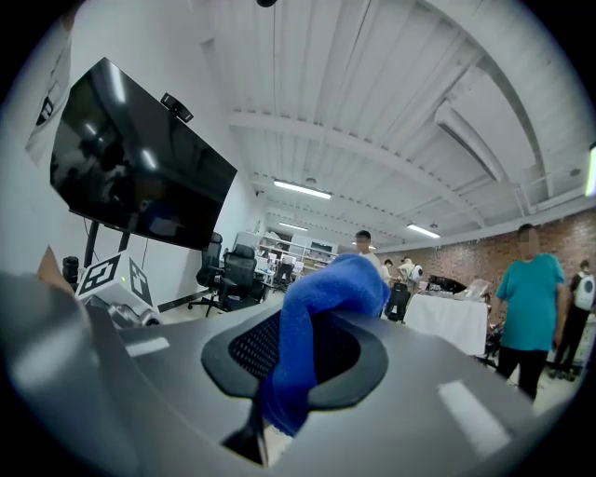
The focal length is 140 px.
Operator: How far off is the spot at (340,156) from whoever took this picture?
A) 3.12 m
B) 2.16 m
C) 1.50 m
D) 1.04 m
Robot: B)
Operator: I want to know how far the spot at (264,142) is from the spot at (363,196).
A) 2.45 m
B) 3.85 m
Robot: A)
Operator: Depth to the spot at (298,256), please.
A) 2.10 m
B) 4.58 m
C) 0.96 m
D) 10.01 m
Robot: B)
